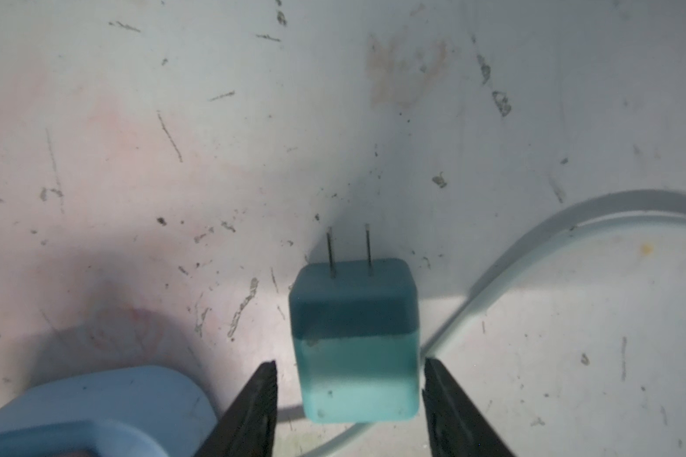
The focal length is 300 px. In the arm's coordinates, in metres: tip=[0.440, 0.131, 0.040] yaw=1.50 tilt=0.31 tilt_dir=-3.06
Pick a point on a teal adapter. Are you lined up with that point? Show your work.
Teal adapter: at (355, 343)
Spot straight below the gripper: (345, 372)
Error right in the picture ≈ 0.003 m
Error up in the picture ≈ 0.009 m
Picture right, in the arm's axes = (cos(yaw), sin(yaw)) = (cos(1.50), sin(1.50)) = (0.071, 0.997)
Picture up, in the arm's axes = (-sin(yaw), cos(yaw)) = (-0.997, 0.071)
Move = error right * picture right + error up * picture up = 0.003 * (0.071, 0.997) + 0.009 * (-0.997, 0.071) = (-0.009, 0.004) m
New position = tip + move = (0.440, 0.131) + (-0.009, 0.004) = (0.431, 0.135) m
Distance to move = sqrt((-0.009)^2 + 0.004^2) = 0.010 m
Lined up (within 0.02 m)? 0.010 < 0.02, so yes
